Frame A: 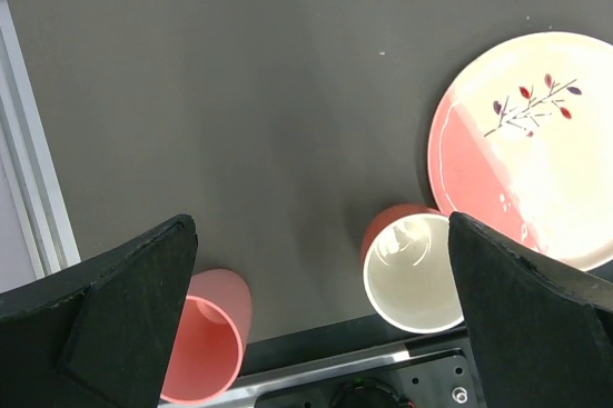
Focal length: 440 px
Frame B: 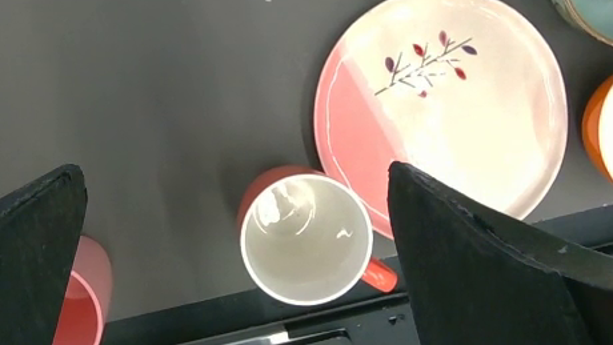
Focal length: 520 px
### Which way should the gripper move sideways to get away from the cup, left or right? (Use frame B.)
Right.

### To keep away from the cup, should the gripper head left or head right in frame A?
Right.

